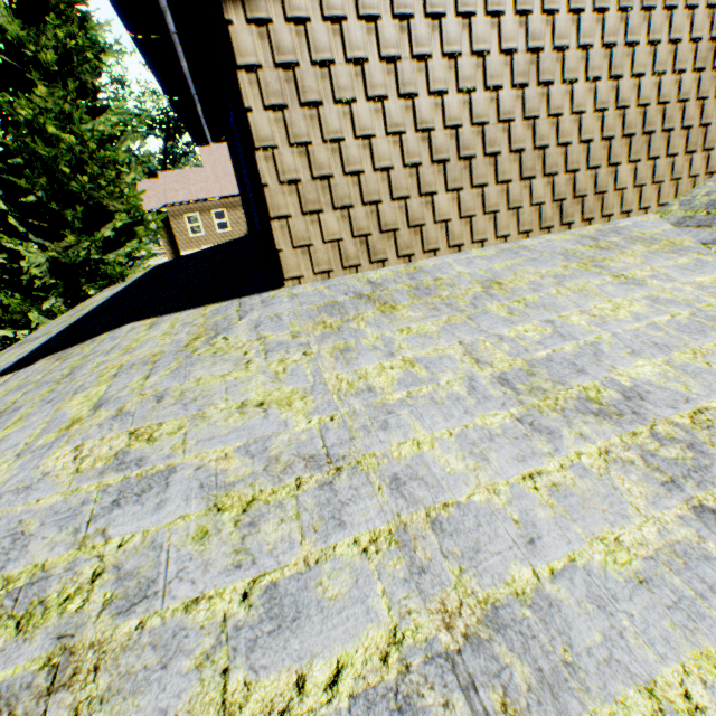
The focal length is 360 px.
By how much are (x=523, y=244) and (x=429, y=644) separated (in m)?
4.18

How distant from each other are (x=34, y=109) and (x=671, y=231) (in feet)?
50.5

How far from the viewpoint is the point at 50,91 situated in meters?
10.9

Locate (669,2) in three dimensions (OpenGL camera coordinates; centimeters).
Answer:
(336, 384, -387)

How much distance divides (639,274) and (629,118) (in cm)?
228

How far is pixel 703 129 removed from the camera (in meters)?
4.60

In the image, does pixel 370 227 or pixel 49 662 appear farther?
pixel 370 227

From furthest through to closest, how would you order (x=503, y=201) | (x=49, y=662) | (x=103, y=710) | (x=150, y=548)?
1. (x=503, y=201)
2. (x=150, y=548)
3. (x=49, y=662)
4. (x=103, y=710)

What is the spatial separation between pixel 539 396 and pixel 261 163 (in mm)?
3009

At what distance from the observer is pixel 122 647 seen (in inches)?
50.1

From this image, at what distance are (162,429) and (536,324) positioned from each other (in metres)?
2.73

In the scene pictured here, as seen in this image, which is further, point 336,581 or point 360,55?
point 360,55

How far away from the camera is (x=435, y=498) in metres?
1.65

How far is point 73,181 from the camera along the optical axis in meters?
11.5

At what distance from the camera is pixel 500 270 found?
3.68 meters

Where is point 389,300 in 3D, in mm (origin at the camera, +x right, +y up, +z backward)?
(295, 533, -3312)

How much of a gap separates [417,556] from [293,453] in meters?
0.81

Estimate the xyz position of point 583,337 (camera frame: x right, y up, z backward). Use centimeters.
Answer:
(164, 15, -261)

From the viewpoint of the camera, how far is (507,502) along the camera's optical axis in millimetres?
1607

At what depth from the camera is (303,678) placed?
3.83 feet

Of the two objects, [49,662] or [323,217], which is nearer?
[49,662]

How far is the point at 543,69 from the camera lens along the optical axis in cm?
371

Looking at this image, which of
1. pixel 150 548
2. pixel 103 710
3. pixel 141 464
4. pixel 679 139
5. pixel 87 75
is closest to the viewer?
pixel 103 710
